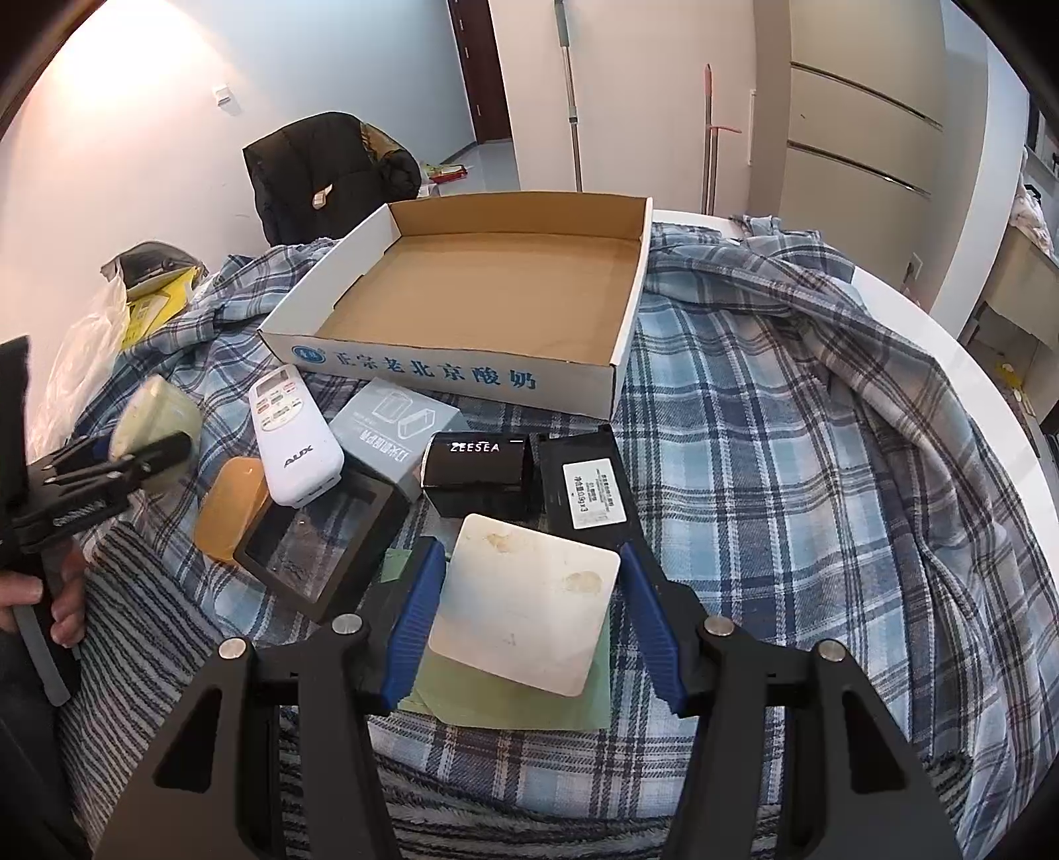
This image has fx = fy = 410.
1. which way does the white label move in the image to get to the cardboard box at (477, 298), up or down? Format: JSON
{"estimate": "up"}
2. Judging by the image, which way, down or up, should the white remote go to reach the cardboard box at (477, 298)? Format: JSON
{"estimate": "up"}
3. If a person carried the plaid cloth at (795, 464) to the white square plate at (527, 606), would they be moving it farther from the camera or closer to the camera? Format: JSON
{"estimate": "closer"}
4. Is the white label narrow enough to fit in a gripper that opens to 3.6 centimetres? Format: JSON
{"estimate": true}
